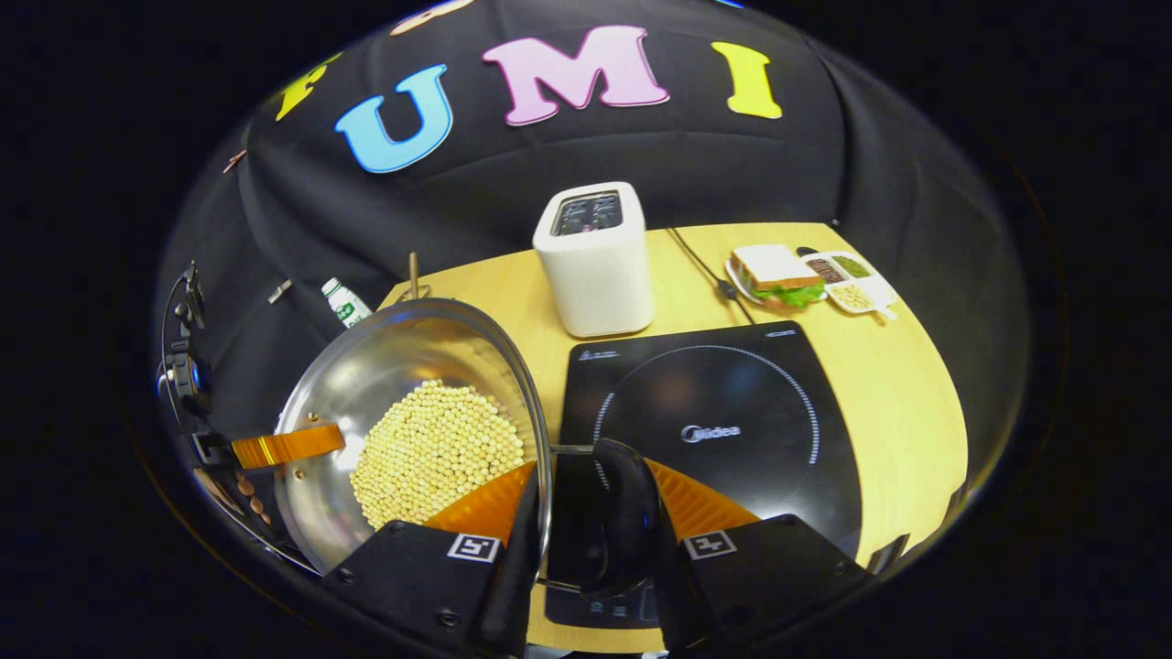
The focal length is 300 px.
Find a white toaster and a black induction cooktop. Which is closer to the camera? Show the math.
White toaster: at (595, 261), depth ≈ 31.4 cm
Black induction cooktop: at (732, 403), depth ≈ 24.6 cm
Comparison: 24.6 < 31.4
Closer to the camera: black induction cooktop
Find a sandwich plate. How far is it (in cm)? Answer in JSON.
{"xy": [774, 275], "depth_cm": 35.7}
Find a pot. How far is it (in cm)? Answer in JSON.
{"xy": [366, 384], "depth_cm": 21.3}
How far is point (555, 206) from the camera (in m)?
0.40
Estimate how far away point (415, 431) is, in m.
0.20
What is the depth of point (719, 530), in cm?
6.8
